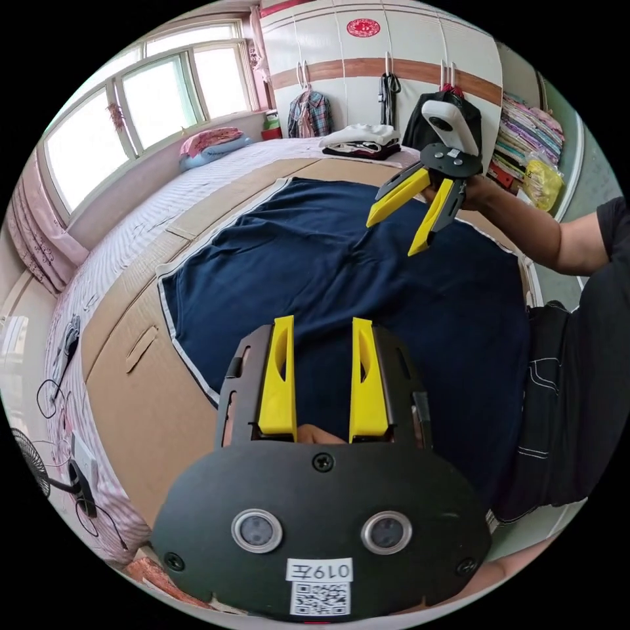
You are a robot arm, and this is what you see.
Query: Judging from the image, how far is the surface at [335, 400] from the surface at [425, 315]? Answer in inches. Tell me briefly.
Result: About 8.1 inches apart.
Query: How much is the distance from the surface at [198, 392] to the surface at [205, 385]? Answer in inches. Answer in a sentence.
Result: I'd say 1.4 inches.
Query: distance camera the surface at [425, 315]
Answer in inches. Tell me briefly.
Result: Approximately 11.3 inches.
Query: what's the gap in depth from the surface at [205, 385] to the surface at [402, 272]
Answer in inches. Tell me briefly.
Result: 3.4 inches.
